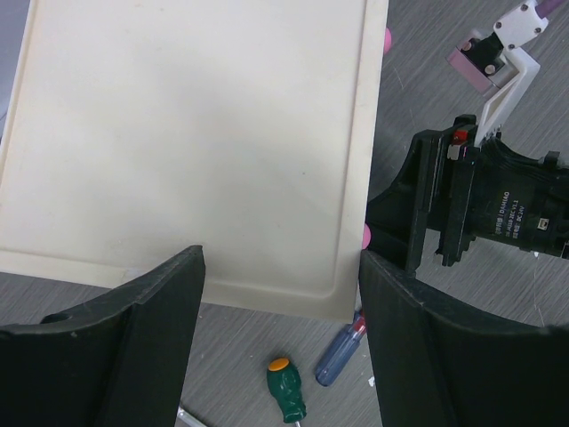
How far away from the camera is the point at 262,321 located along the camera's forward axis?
380 mm

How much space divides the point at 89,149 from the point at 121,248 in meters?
0.047

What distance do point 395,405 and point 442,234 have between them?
0.560 feet

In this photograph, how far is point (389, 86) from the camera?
1.297 feet

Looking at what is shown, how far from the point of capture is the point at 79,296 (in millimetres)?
392

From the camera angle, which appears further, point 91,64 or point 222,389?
point 222,389

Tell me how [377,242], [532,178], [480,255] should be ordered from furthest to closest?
[480,255]
[377,242]
[532,178]

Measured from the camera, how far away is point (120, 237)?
0.150 metres

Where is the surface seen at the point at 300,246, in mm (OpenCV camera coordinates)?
(7, 13, 143)

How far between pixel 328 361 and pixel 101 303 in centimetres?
31.6

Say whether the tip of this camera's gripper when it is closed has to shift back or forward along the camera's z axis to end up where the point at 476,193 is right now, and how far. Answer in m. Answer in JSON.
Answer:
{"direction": "forward", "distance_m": 0.075}

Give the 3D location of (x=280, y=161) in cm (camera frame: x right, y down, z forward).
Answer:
(-0.2, -2.3, 14.7)

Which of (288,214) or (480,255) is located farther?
(480,255)

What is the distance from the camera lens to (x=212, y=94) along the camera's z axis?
152 millimetres

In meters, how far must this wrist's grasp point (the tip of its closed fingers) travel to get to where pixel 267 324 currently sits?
0.252

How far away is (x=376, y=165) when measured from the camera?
38.9cm

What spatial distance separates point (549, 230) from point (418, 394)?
18.0 cm

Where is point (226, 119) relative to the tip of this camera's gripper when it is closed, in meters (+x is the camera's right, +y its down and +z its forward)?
(-0.023, -0.058, 0.001)

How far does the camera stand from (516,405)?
0.053 meters

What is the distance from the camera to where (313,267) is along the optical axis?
14.2 cm

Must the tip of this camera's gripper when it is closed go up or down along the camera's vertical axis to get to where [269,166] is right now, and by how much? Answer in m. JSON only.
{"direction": "up", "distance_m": 0.037}

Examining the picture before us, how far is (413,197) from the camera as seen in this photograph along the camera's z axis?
23.6 cm

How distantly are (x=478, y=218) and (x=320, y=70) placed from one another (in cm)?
15.1

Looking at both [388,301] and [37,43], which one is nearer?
[388,301]

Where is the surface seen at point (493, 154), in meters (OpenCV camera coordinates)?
(0.134, -0.039, 0.221)

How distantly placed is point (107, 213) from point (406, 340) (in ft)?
0.424

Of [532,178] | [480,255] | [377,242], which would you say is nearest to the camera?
[532,178]
